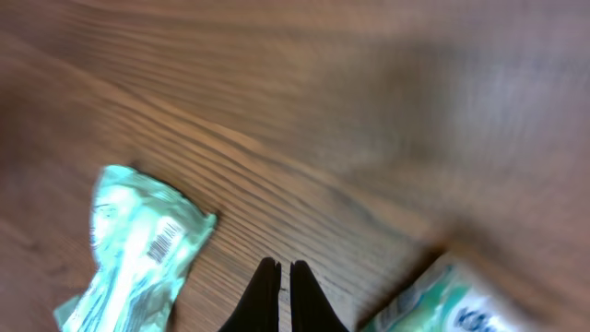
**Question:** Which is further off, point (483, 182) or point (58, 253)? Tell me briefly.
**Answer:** That's point (58, 253).

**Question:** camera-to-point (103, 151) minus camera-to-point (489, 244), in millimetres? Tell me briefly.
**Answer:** Point (103, 151) sits 79 millimetres further back.

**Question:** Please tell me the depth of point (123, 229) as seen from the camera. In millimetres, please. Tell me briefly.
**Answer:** Point (123, 229) sits about 175 millimetres away.

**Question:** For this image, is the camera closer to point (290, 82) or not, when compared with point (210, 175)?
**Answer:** yes

